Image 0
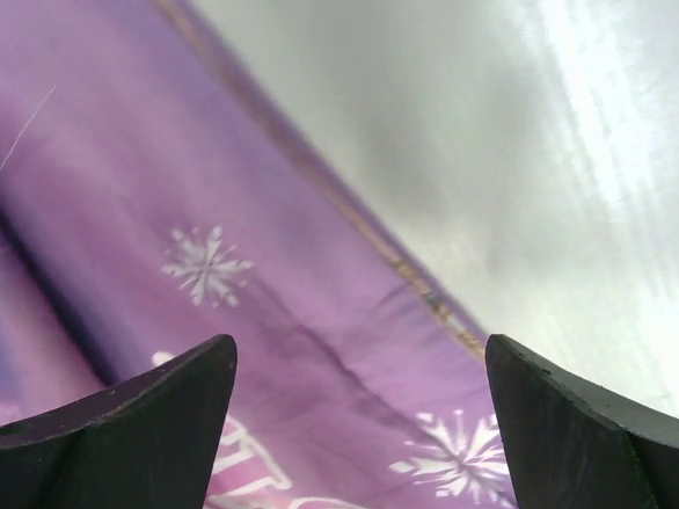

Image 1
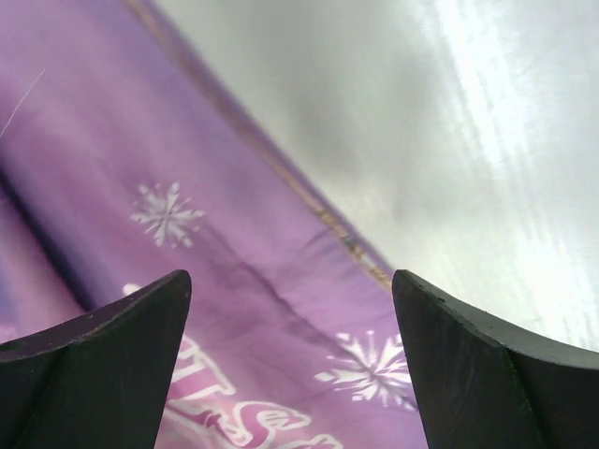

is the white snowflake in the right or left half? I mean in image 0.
left
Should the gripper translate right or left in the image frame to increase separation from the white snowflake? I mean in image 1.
right
